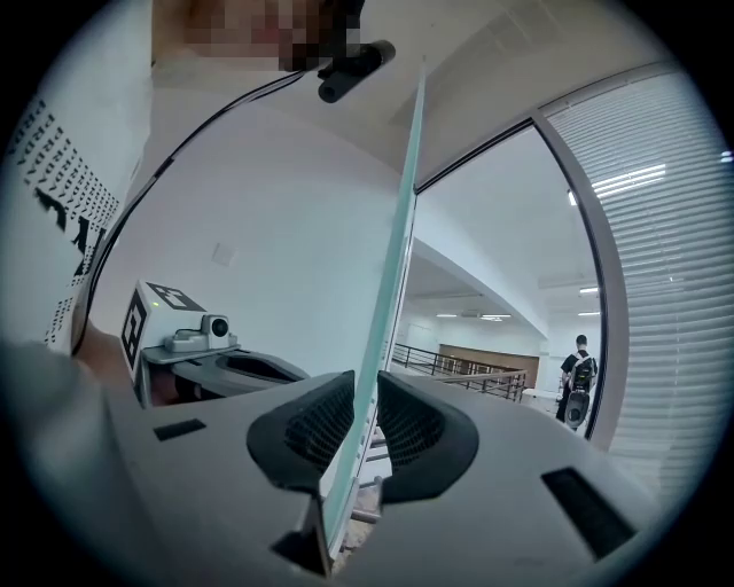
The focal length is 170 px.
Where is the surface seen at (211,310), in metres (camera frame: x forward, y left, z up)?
(0.751, 0.851, -0.102)

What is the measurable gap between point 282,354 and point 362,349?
20.99 inches

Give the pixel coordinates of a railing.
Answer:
(459, 368)

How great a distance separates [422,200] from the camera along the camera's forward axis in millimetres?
1488

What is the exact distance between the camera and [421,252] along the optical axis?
148.8 centimetres

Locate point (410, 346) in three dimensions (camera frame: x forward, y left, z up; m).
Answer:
(5.411, -1.361, -1.805)

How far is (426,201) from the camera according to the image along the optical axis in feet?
4.95

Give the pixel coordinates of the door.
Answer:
[396, 288]

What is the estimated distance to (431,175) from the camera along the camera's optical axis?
1.22 m

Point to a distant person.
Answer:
(576, 384)

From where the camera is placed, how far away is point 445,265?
1640 millimetres

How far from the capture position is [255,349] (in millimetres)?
836

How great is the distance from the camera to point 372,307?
4.026 ft

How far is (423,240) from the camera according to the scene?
4.512 feet
